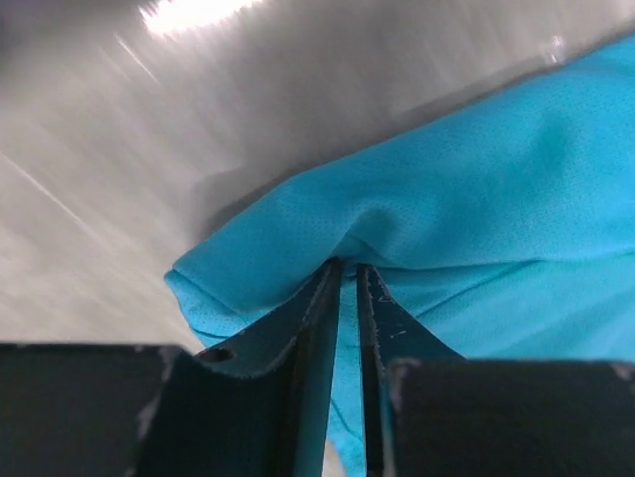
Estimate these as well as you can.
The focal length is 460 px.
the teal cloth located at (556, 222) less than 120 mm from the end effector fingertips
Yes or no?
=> yes
